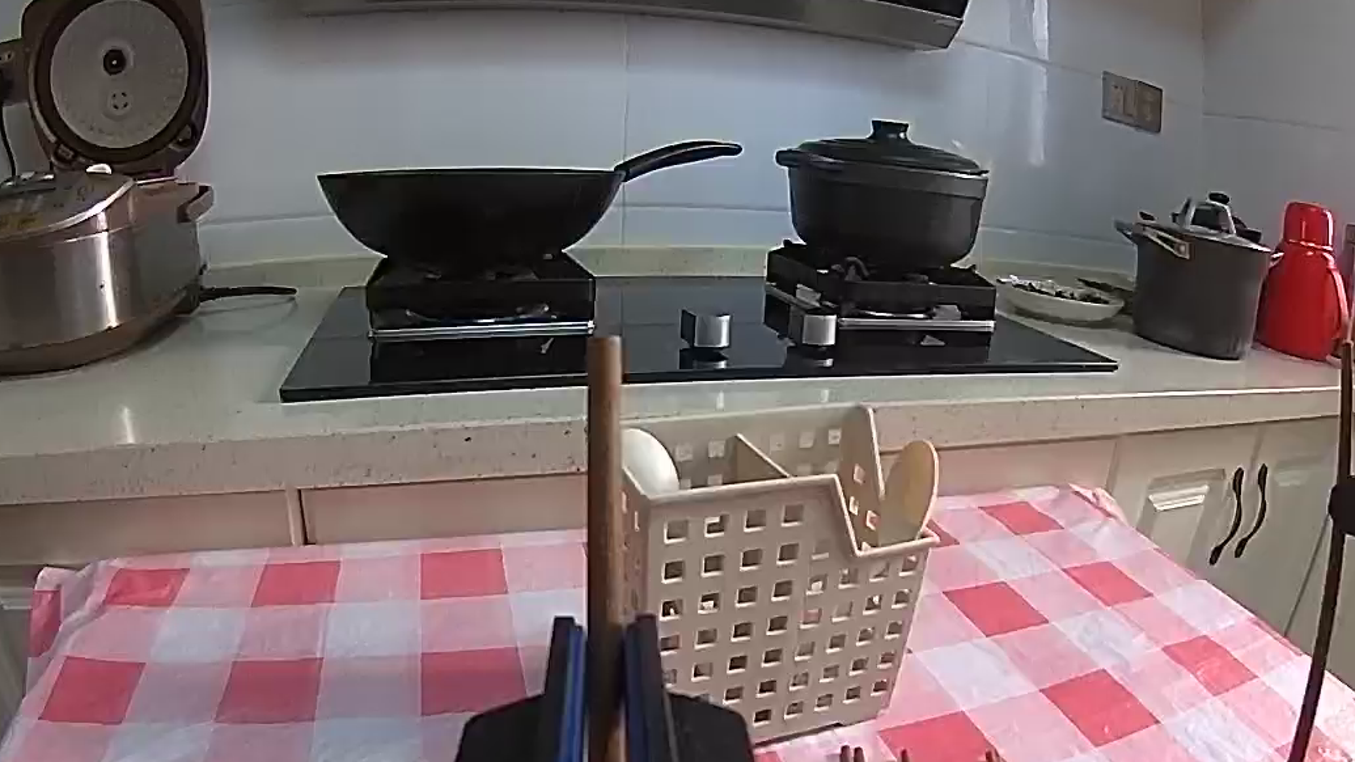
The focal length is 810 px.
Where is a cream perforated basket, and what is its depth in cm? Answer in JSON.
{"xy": [779, 602], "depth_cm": 34.1}
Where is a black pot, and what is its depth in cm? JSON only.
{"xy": [888, 200], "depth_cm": 77.9}
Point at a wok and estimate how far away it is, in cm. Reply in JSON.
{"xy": [430, 219], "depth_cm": 69.6}
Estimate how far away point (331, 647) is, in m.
0.45
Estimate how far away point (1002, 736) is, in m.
0.37
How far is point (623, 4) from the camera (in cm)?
92.7
